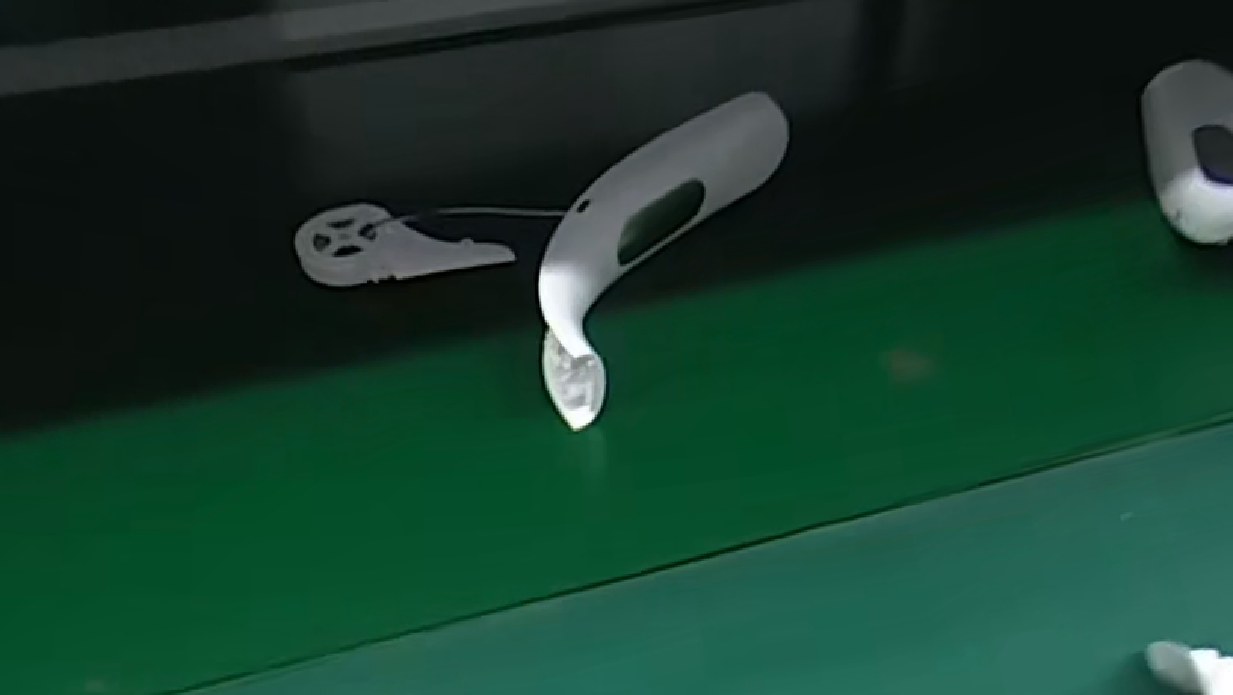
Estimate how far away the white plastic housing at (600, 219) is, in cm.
44.9
